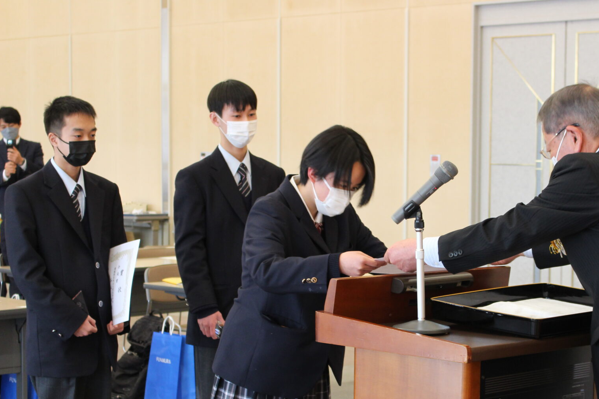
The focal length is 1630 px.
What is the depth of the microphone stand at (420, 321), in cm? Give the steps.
Edges: (420, 208), (397, 328)
Actual span across the view ≈ 34.7 cm
Apparent span = √((420 - 397)² + (328 - 208)²) = 122 px
Depth = focal length · actual span / apparent span = 1630 · 34.7 / 122 = 463.6 cm
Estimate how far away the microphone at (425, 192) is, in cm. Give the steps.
Edges: (453, 163), (397, 223)
Actual span across the view ≈ 23.1 cm
Apparent span = √((453 - 397)² + (223 - 163)²) = 82 px
Depth = focal length · actual span / apparent span = 1630 · 23.1 / 82 = 459.2 cm
